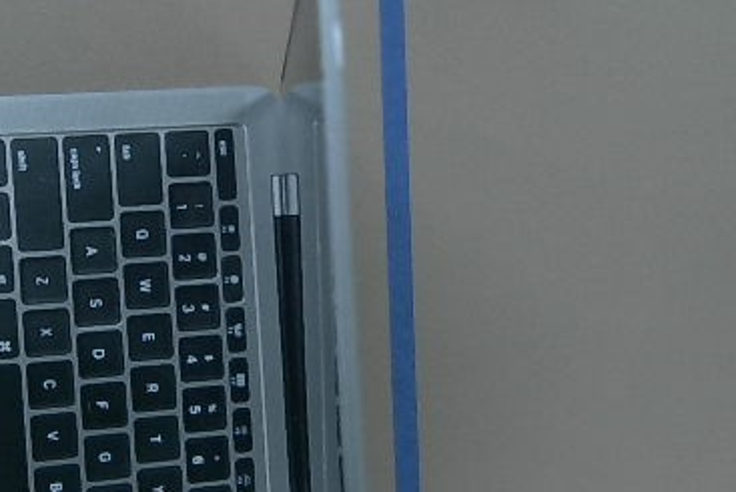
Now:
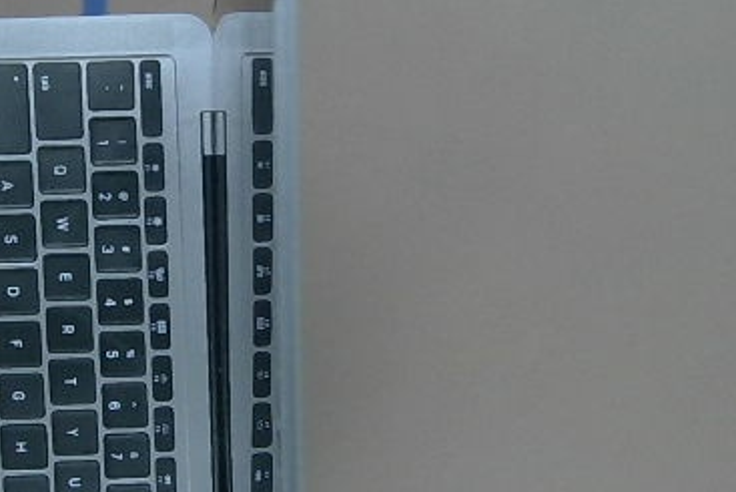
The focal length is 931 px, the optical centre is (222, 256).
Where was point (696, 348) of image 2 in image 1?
out of view
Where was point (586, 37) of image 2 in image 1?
out of view
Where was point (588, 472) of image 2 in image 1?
out of view
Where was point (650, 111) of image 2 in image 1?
out of view
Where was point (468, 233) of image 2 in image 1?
out of view
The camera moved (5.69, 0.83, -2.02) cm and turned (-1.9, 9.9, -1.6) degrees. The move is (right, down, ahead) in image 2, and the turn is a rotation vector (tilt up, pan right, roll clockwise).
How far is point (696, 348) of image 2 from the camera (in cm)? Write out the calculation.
Match in image 1: out of view, so can't triangulate
Depth ≈ 50.7 cm
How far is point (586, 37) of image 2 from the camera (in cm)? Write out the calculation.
Match in image 1: out of view, so can't triangulate
Depth ≈ 46.9 cm
